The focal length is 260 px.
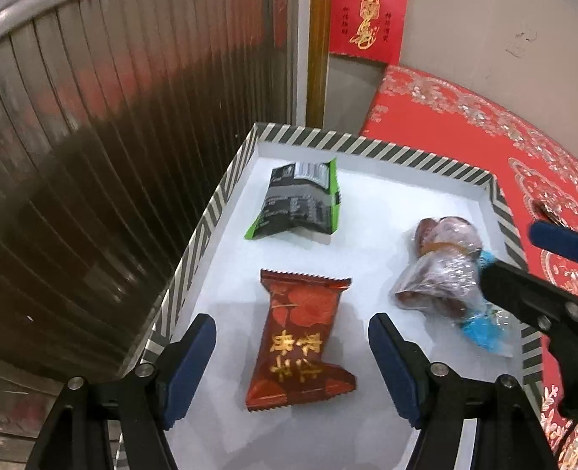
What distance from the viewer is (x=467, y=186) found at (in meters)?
0.20

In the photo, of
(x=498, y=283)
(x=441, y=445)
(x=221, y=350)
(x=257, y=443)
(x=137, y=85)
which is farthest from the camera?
(x=137, y=85)

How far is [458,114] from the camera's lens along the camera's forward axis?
1.143 feet

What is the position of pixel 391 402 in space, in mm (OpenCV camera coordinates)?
(57, 92, 115)

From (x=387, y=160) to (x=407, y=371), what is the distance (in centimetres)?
17.9

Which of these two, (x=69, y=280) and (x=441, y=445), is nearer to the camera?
(x=441, y=445)

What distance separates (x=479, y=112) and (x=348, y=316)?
1.665 ft

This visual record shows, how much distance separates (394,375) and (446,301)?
0.217 ft

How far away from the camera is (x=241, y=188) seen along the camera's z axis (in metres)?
0.20

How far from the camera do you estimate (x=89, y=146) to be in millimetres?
179

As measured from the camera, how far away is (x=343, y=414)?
0.11 m

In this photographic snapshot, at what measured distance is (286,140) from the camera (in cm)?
21.4

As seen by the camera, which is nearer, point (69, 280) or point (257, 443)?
point (257, 443)

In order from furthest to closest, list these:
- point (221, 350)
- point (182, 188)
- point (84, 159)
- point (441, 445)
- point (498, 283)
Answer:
1. point (182, 188)
2. point (84, 159)
3. point (221, 350)
4. point (498, 283)
5. point (441, 445)

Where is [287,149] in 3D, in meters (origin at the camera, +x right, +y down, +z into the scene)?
(-0.002, -0.074, 0.218)

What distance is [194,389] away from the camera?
81 millimetres

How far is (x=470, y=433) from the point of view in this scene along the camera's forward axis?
0.10 meters

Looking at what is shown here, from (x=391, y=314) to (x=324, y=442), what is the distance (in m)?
0.09

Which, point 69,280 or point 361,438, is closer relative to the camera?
point 361,438

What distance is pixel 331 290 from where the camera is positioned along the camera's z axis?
0.13 meters

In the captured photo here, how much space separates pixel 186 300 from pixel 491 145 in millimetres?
443

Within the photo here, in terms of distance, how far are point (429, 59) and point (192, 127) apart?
0.57 metres

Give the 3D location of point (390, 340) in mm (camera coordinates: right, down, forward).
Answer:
(39, 39, 88)
